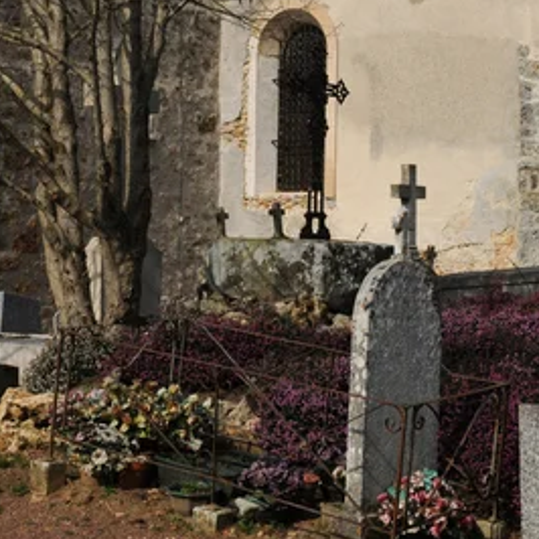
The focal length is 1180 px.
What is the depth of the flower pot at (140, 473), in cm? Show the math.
Endpoints: (118, 475), (157, 475)
Real size ~ 24.7 cm
Apparent size = 157 - 118 = 39 px
Depth = focal length * real size / apparent size = 1180 * 24.7 / 39 = 747.3 cm
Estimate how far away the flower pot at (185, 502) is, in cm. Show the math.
Endpoints: (166, 494), (210, 494)
Real size ~ 26.3 cm
Apparent size = 210 - 166 = 44 px
Depth = focal length * real size / apparent size = 1180 * 26.3 / 44 = 705.3 cm
